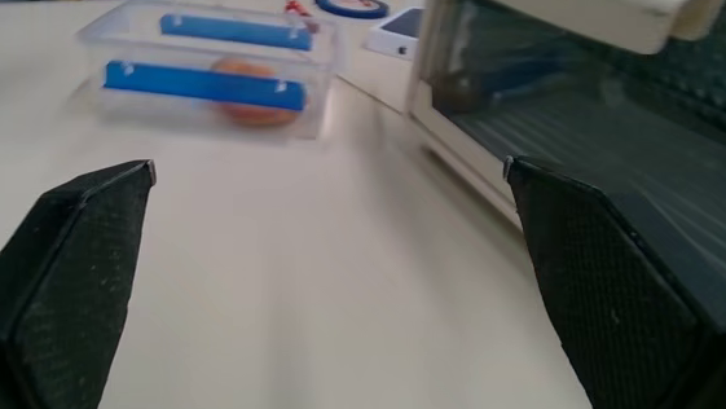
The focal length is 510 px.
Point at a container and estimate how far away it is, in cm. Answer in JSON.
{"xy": [210, 74], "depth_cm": 37.4}
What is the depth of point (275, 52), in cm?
49.7
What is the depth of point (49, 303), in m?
0.06
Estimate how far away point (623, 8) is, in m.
0.20
